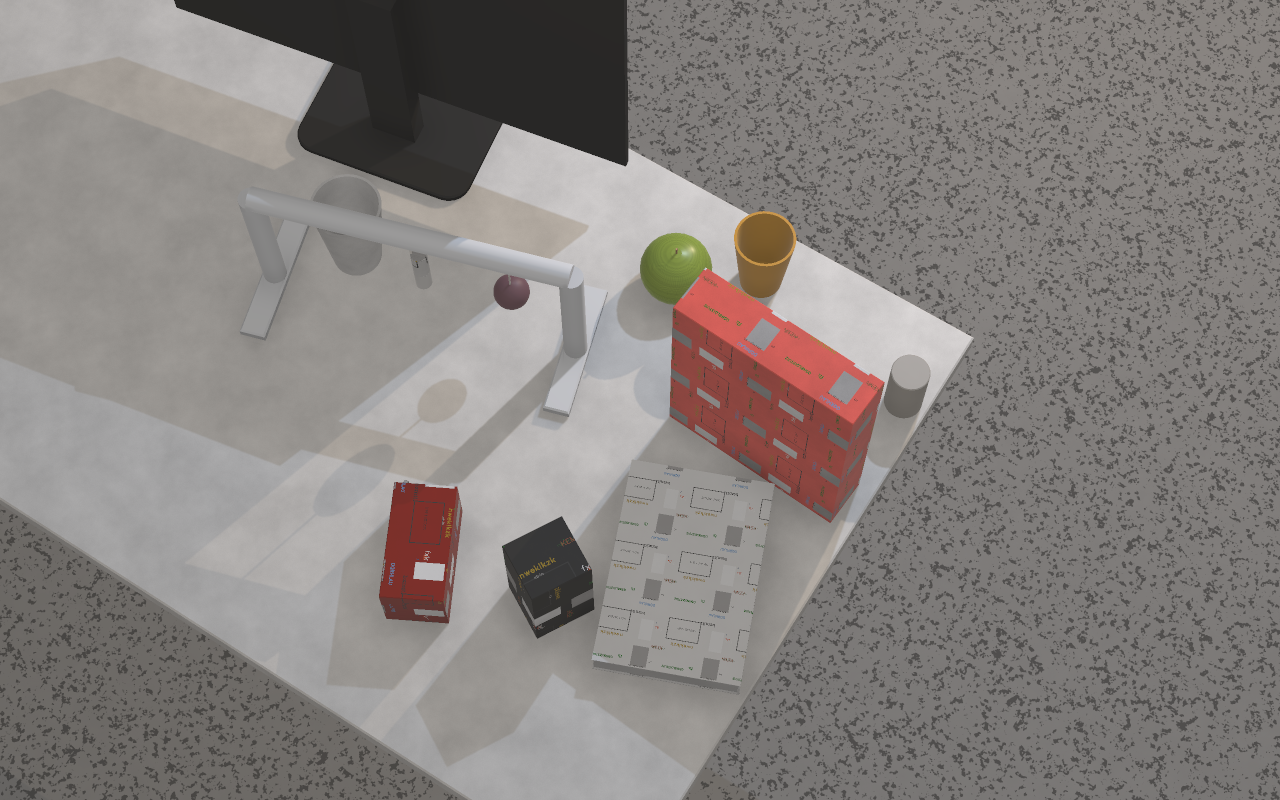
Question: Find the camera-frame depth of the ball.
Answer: 7.5 ft.

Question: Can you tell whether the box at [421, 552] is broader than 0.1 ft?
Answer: Yes.

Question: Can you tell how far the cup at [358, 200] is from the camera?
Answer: 7.6 ft.

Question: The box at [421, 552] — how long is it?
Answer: 0.5 ft.

